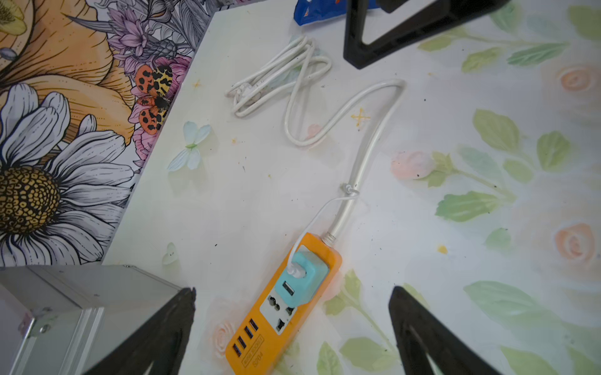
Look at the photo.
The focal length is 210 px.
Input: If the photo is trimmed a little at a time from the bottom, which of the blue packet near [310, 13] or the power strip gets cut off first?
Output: The power strip.
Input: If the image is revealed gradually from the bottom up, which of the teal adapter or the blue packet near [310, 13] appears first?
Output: The teal adapter.
